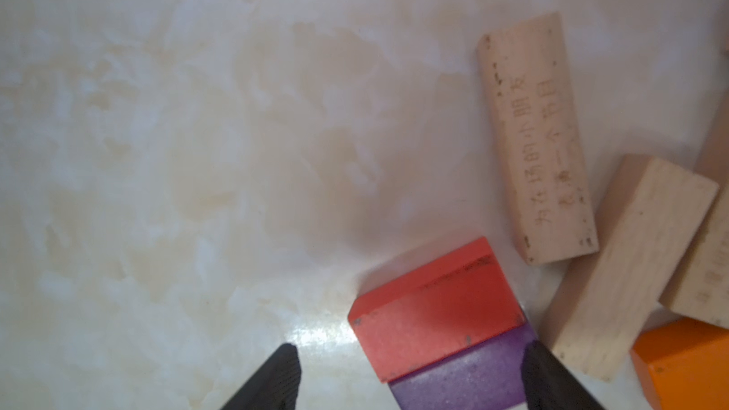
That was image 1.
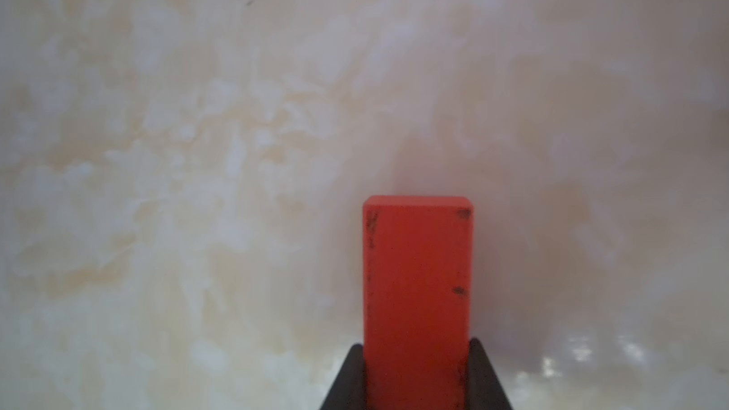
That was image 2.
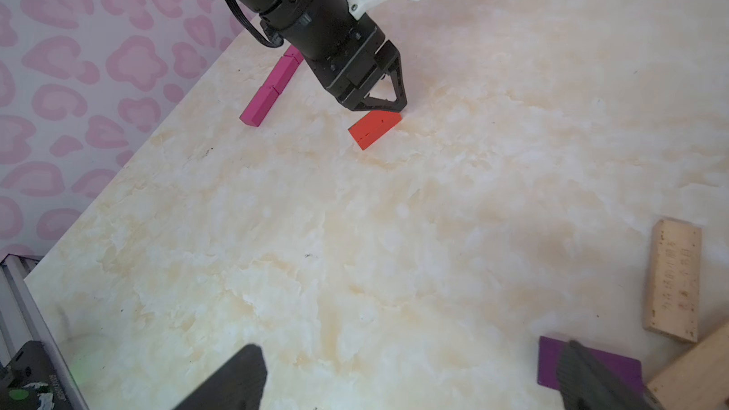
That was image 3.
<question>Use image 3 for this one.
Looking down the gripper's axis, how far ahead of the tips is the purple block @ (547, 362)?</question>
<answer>0.076 m</answer>
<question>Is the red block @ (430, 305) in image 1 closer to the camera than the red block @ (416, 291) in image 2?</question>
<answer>nope</answer>
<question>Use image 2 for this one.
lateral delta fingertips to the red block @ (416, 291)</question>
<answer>0.002 m right</answer>
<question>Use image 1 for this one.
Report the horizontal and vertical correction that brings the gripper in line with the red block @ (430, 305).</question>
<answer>0.009 m right, 0.000 m up</answer>
